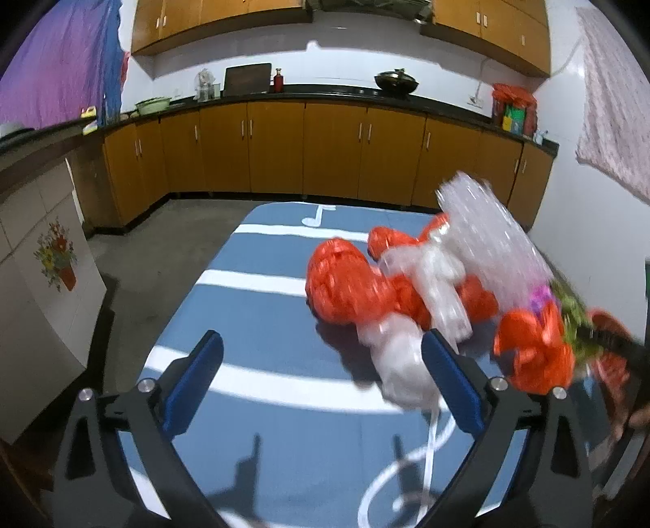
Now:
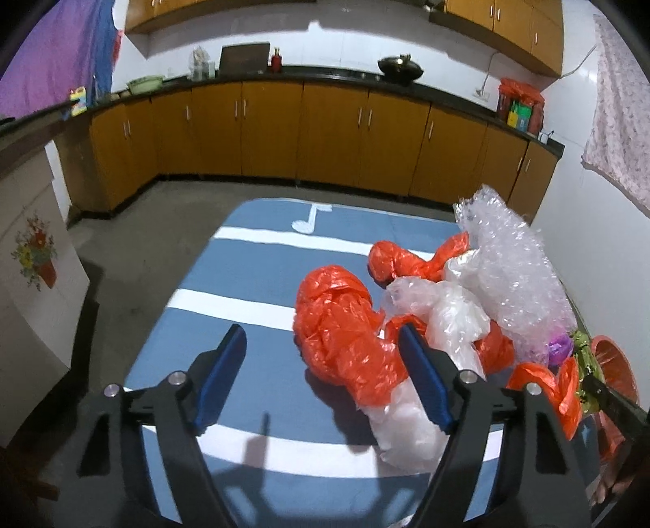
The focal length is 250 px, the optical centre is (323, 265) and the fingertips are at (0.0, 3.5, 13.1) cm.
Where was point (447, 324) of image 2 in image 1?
[427, 271]
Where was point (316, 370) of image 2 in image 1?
[324, 313]
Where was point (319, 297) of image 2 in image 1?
[325, 258]
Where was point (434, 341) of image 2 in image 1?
[418, 287]
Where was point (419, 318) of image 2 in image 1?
[407, 273]
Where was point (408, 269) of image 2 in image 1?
[400, 245]
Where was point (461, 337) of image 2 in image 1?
[438, 275]
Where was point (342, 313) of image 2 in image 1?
[344, 269]
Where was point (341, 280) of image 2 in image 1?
[343, 246]
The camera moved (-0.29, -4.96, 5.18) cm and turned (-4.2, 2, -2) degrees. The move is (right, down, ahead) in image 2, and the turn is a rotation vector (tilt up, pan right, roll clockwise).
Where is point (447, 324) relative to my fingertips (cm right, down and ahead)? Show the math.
In image 1: (427, 271)
Lens distortion: too large to triangulate
Estimated depth ≈ 14.9 cm
Right of the camera ≈ 8.3 cm
Down from the camera ≈ 4.0 cm
From the fingertips = (right, down, depth) − fingertips = (8.3, 4.0, 14.9) − (0.0, 3.5, 13.1) = (8.3, 0.5, 1.8) cm
Between the fingers? no
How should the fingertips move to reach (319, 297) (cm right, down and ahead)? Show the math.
In image 1: (325, 258)
Lens distortion: small
With the camera's turn undone = (325, 258) rotated by (4.2, -2, 2) degrees = (317, 240)
Shift in y = 240 − 297 = -57 px
Pixels from centre = 240 − 265 = -25 px
Depth = (focal length × move down − pixels from centre × move ahead) / shift = (250 × (-4.96) − (-25) × 5.18) / (-57) = (-1240 − (-129.5)) / (-57) = -1110.5 / (-57) = 19.5 cm
Right of the camera = (x − centre x) × depth / focal length = (319 − 323) × 19.5 / 250 = -0.3 cm
Down from the camera = (y − centre y) × depth / focal length = (297 − 265) × 19.5 / 250 = 2.5 cm
From the fingertips = (right, down, depth) − fingertips = (-0.3, 2.5, 19.5) − (0.0, 3.5, 13.1) = (-0.3, -1.0, 6.4) cm
Between the fingers? no
